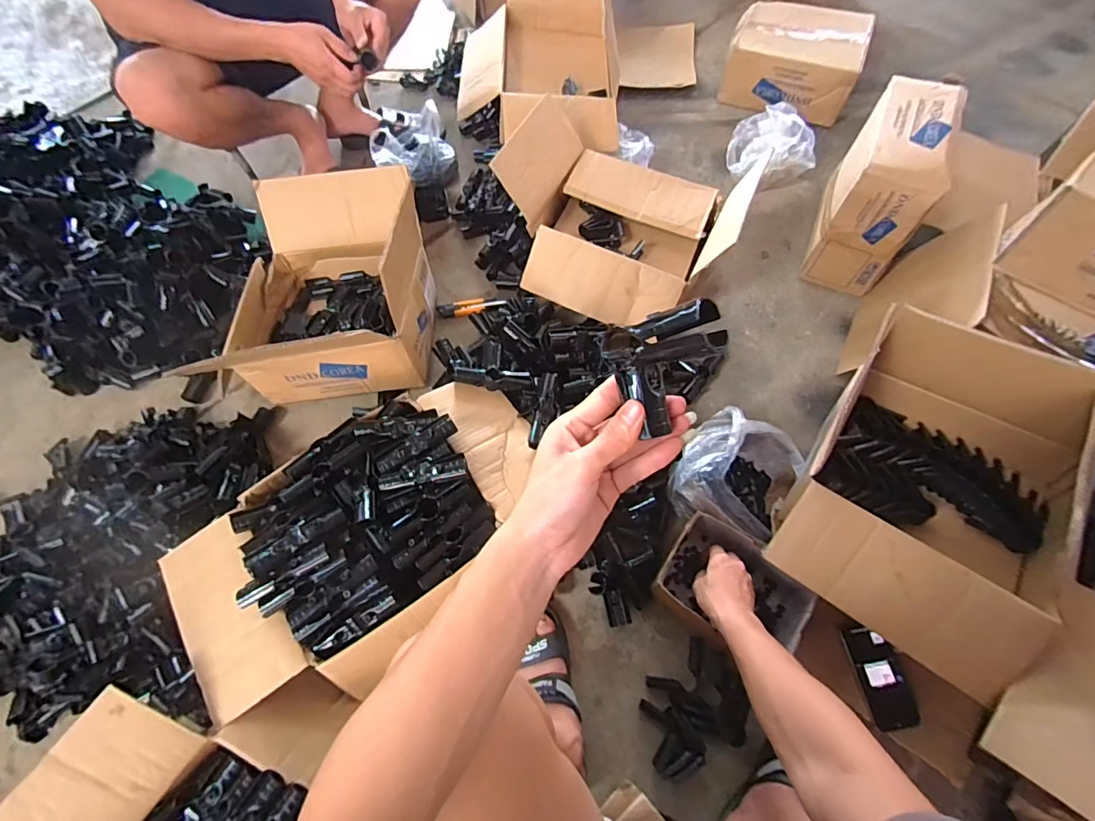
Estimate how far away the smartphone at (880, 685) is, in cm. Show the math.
Edge pixels: (861, 625), (901, 730)
Real size across the view ~ 16.8 cm
Size in the image = sqrt((901 - 861)**2 + (730 - 625)**2) = 112 px
Focal length ~ 480 px
Distance from the camera = focal length * real size / size in the image = 480 * 16.8 / 112 = 72.0 cm
